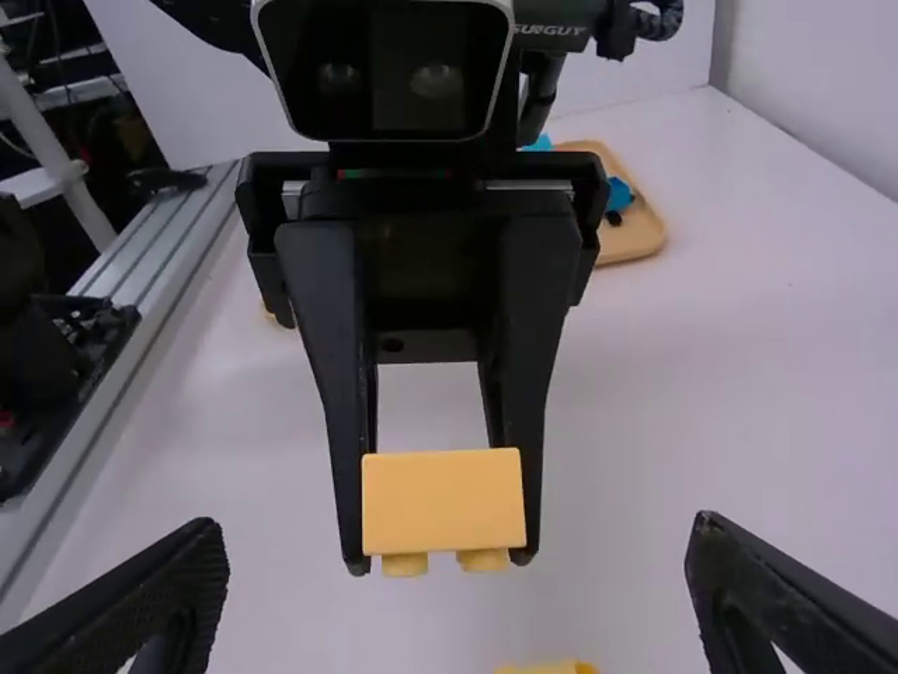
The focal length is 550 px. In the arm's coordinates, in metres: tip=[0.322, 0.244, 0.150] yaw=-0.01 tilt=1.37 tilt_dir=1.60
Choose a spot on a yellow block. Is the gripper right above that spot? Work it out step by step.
Yellow block: pixel (445, 500)
Spot straight below the gripper: below the image
Error right in the image ≈ -0.003 m
Error up in the image ≈ 0.013 m
Image right, in the arm's axes = (cos(yaw), sin(yaw)) = (cos(-0.01), sin(-0.01)) = (1.000, -0.010)
Image up, in the arm's axes = (-sin(yaw), cos(yaw)) = (0.010, 1.000)
Move = error right * image right + error up * image up = -0.003 * (1.000, -0.010) + 0.013 * (0.010, 1.000) = (-0.003, 0.013) m
New position = tip + move = (0.322, 0.244) + (-0.003, 0.013) = (0.319, 0.257) m
Length of the move = sqrt((-0.003)^2 + 0.013^2) = 0.013 m
Lined up (within 0.02 m)? 0.013 < 0.02, so yes
